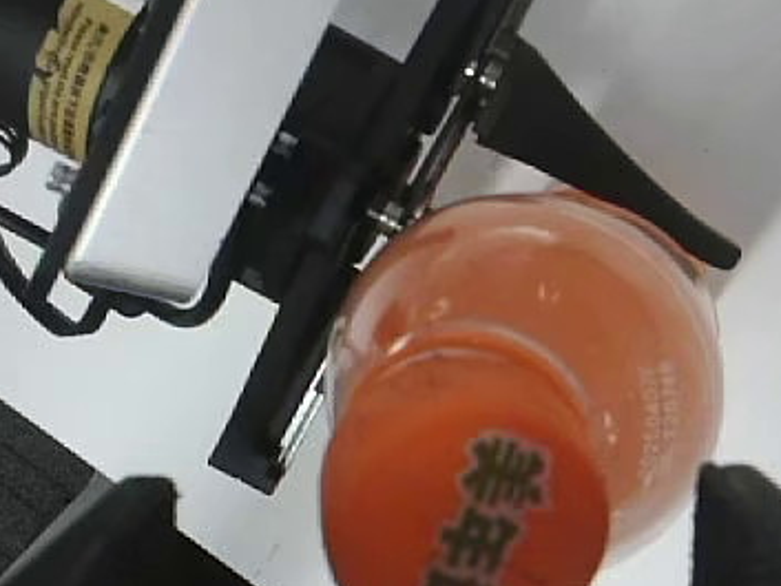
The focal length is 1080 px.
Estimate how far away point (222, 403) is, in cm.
37.0
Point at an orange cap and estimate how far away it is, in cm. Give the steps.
Location: (465, 487)
Opposite edges: (327, 544), (591, 461)
Size in pixels = √((591 − 327)² + (544 − 461)²) = 277 px
True size ≈ 2.9 cm
Depth = focal length × true size / size in pixels = 1080 × 2.9 / 277 = 11.3 cm
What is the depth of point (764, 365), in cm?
33.0
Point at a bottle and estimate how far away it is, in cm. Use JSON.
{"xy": [527, 372], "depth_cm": 11.3}
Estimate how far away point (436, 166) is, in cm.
25.4
